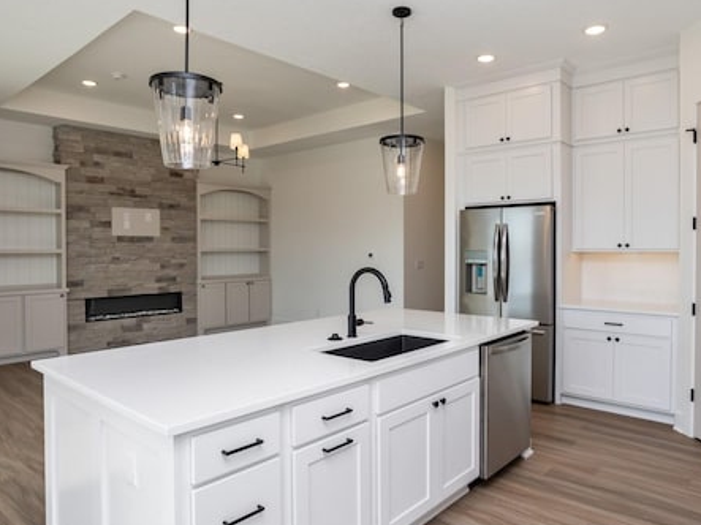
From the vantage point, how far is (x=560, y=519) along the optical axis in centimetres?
242

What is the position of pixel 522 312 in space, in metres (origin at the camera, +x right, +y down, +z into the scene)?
(1.48, 0.43, 4.22)

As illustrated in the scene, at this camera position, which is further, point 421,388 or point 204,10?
point 204,10

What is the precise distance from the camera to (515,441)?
2.98 metres

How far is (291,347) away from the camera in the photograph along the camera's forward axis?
241 cm

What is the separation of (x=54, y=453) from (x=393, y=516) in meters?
1.39

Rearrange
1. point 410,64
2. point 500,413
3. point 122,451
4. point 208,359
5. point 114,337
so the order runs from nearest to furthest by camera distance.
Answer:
point 122,451 → point 208,359 → point 500,413 → point 410,64 → point 114,337

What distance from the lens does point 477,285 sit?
4.47m

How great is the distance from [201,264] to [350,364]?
19.5 feet

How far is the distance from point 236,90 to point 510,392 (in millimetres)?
4350

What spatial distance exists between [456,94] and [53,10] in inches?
124

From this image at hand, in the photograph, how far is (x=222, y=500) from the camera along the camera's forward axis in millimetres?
1550

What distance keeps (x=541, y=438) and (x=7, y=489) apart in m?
3.25

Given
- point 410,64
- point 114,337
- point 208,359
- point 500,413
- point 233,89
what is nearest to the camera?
point 208,359

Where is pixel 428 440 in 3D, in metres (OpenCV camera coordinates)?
(0.37, 0.83, 2.34)

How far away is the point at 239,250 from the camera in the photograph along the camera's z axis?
8021mm

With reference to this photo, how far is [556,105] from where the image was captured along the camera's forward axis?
404 centimetres

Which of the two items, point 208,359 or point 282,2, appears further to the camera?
point 282,2

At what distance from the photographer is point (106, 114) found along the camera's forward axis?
20.5 feet

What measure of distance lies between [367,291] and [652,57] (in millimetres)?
4346

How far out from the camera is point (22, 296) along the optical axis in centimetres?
584

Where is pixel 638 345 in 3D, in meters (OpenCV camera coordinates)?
(2.23, 0.64, 3.74)

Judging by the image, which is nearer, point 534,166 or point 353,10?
point 353,10
